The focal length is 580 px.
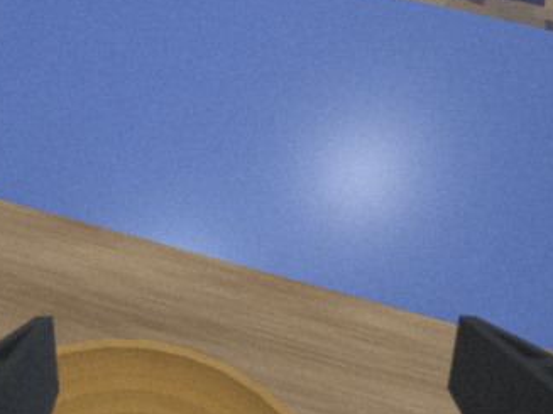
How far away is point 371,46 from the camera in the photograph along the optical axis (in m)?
0.313

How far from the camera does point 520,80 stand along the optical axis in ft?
1.035

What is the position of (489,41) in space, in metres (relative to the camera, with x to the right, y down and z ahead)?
(0.111, -0.087, 0.321)

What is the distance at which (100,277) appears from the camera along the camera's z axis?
0.852 ft

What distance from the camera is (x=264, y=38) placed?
1.010ft

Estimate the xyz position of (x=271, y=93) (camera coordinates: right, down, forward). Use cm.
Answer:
(-0.3, -5.8, 29.9)

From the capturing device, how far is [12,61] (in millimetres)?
289

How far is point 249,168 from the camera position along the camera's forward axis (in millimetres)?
286

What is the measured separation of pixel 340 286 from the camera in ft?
0.896

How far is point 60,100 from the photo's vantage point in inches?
11.24

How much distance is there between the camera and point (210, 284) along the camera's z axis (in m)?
0.264
